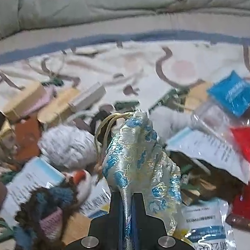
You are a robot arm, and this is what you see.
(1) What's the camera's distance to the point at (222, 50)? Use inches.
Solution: 15.2 inches
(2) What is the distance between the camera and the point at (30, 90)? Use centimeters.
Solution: 37.7 centimeters
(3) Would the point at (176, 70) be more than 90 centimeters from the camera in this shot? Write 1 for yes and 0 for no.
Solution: 0
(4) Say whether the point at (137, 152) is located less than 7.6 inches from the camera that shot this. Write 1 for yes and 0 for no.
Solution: 1
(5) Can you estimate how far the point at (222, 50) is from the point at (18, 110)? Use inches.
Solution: 15.9 inches
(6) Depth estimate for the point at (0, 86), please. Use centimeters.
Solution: 46.4 centimeters
